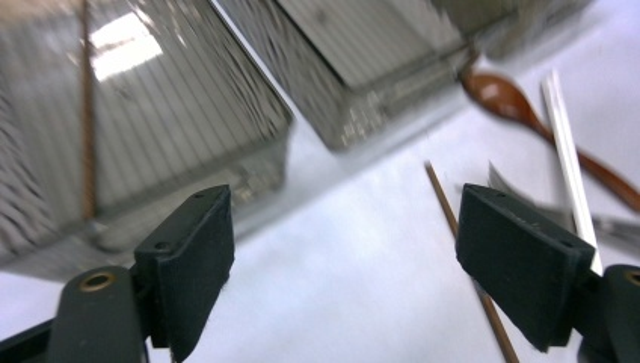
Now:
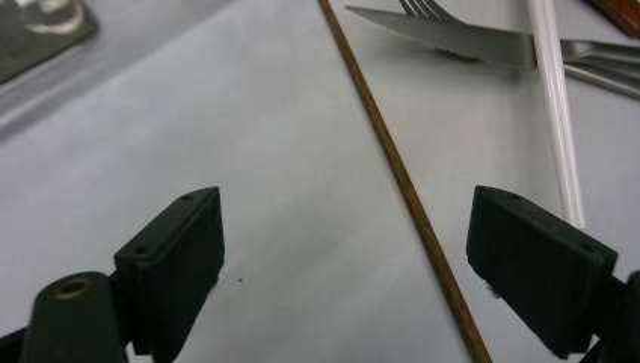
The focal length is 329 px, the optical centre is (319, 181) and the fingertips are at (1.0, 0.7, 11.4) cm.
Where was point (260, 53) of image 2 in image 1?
[390, 204]
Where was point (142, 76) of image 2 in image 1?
[312, 214]
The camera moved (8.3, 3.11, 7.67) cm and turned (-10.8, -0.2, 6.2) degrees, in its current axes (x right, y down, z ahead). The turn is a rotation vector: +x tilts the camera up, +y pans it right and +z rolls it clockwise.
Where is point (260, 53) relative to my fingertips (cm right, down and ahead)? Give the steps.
Same point in image 1: (390, 204)
Lens distortion: small
With the camera's turn undone = (390, 204) rotated by (10.8, 0.2, -6.2) degrees = (390, 134)
Disparity in x = 390 − 260 = 130 px
Pixels from centre = 390 − 319 = 71 px
Depth = (focal length × move right − pixels from centre × move ahead) / disparity = (329 × 8.3 − 71 × 7.67) / 130 = (2730.7 − 544.57) / 130 = 2186.13 / 130 = 16.8 cm
Right of the camera = (x − centre x) × depth / focal length = (260 − 319) × 16.8 / 329 = -3.0 cm
Down from the camera = (y − centre y) × depth / focal length = (53 − 181) × 16.8 / 329 = -6.5 cm
From the fingertips = (right, down, depth) − fingertips = (-3.0, -6.5, 16.8) − (1.0, 0.7, 11.4) = (-4.0, -7.2, 5.4) cm
Is that point where the fingertips would close? no
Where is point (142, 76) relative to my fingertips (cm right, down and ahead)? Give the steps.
Same point in image 1: (312, 214)
Lens distortion: small
With the camera's turn undone = (312, 214) rotated by (10.8, 0.2, -6.2) degrees = (313, 152)
Disparity in x = 313 − 142 = 171 px
Pixels from centre = 313 − 319 = -6 px
Depth = (focal length × move right − pixels from centre × move ahead) / disparity = (329 × 8.3 − (-6) × 7.67) / 171 = (2730.7 − (-46.02)) / 171 = 2776.72 / 171 = 16.2 cm
Right of the camera ≈ -8.8 cm
Down from the camera ≈ -5.3 cm
From the fingertips = (right, down, depth) − fingertips = (-8.8, -5.3, 16.2) − (1.0, 0.7, 11.4) = (-9.8, -6.0, 4.8) cm
Is that point where the fingertips would close? no
